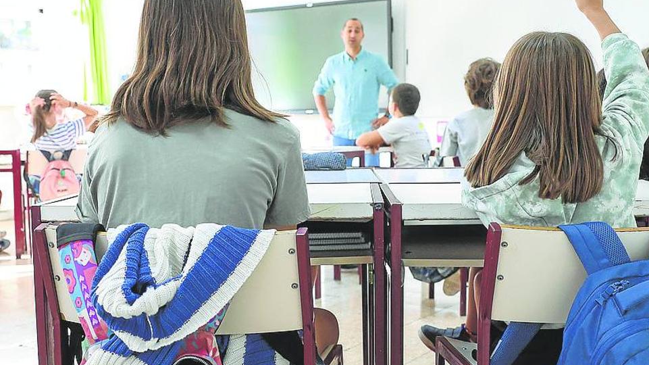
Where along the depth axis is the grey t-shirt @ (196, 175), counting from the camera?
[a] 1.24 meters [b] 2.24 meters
[b]
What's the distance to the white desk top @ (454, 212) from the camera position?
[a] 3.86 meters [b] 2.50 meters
[b]
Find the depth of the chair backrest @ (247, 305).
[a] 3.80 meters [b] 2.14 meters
[b]
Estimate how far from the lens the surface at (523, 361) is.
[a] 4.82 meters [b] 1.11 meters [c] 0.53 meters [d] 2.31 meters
[d]
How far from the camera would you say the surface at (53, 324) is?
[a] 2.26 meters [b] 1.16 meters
[a]
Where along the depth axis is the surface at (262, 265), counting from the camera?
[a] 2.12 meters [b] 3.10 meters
[a]
